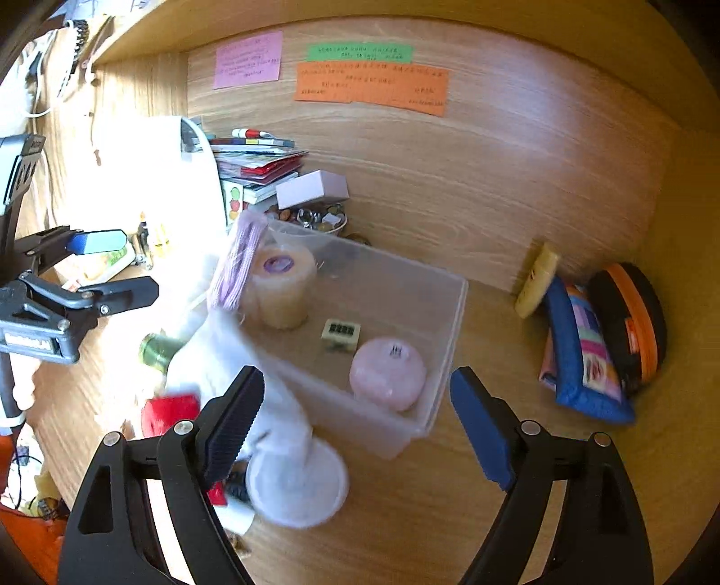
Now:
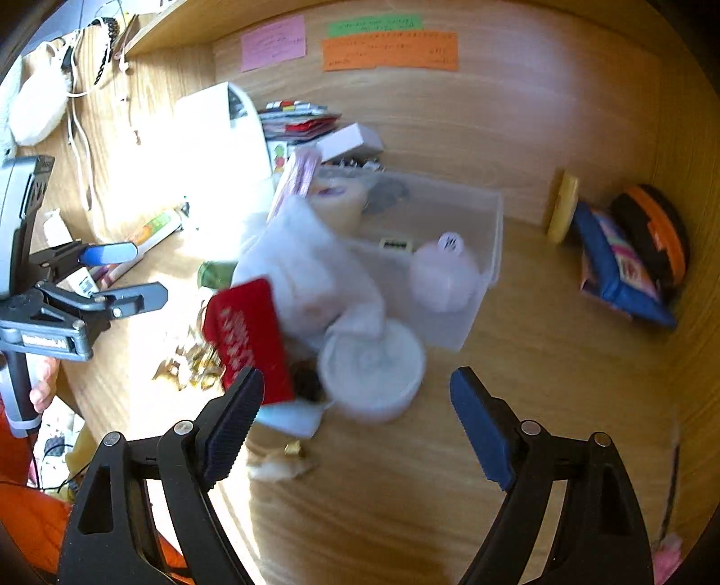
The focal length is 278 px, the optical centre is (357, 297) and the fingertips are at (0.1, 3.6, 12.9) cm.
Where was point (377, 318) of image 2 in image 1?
[302, 444]
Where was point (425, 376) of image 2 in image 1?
[349, 494]
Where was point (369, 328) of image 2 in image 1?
[294, 453]
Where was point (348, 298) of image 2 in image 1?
[274, 425]
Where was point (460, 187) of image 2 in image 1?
[422, 265]
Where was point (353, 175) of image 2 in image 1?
[307, 237]
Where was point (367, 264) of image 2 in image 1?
[294, 390]
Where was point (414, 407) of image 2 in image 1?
[338, 516]
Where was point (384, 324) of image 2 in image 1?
[310, 448]
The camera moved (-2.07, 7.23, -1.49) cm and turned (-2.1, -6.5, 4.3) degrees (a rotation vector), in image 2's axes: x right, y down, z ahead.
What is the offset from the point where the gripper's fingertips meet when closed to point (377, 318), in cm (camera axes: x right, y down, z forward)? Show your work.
In image 1: (302, 444)
Lens distortion: too large to triangulate
Depth ≈ 17.2 cm
Right of the camera = (x - centre x) · depth / focal length = (377 - 357) · 17.2 / 278 = 1.2 cm
Down from the camera = (y - centre y) · depth / focal length = (318 - 297) · 17.2 / 278 = 1.3 cm
Offset = (right, down, depth) - fingertips = (1.2, 1.3, 17.2) - (0.1, 3.6, 12.9) = (1.1, -2.3, 4.3) cm
If I closed now, would that point be between the fingertips? no
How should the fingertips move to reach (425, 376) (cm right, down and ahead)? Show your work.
In image 1: (349, 494)
Lens distortion: too large to triangulate
Depth ≈ 18.4 cm
Right of the camera ≈ 4.7 cm
Down from the camera ≈ 5.5 cm
Offset = (right, down, depth) - fingertips = (4.7, 5.5, 18.4) - (0.1, 3.6, 12.9) = (4.6, 1.9, 5.5) cm
If I closed now, would that point be between the fingertips? no
